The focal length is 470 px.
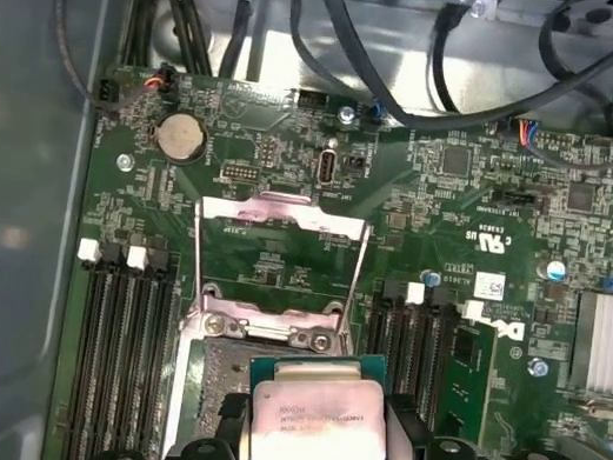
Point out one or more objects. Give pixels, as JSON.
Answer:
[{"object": "cpu cover", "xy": [280, 211]}]

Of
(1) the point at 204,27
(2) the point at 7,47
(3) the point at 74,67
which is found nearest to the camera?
(2) the point at 7,47

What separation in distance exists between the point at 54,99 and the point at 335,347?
149mm

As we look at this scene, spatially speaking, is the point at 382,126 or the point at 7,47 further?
the point at 382,126

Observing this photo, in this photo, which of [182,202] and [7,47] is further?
[182,202]

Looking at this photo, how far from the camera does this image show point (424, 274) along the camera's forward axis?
0.208 meters

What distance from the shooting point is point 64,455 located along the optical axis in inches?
7.78

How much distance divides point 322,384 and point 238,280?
69 mm

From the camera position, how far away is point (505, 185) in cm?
21.2

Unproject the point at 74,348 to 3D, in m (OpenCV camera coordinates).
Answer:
(-0.101, 0.052, 0.199)

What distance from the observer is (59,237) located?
0.633 ft

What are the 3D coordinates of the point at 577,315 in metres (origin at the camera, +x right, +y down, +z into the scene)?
(0.120, 0.038, 0.210)

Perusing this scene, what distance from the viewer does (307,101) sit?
0.206 m

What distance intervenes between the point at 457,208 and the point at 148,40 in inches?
6.56

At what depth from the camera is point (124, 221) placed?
20.4cm

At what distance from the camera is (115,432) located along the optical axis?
19.9cm

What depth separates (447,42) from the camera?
0.225 meters

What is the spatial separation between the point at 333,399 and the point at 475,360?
2.51 inches
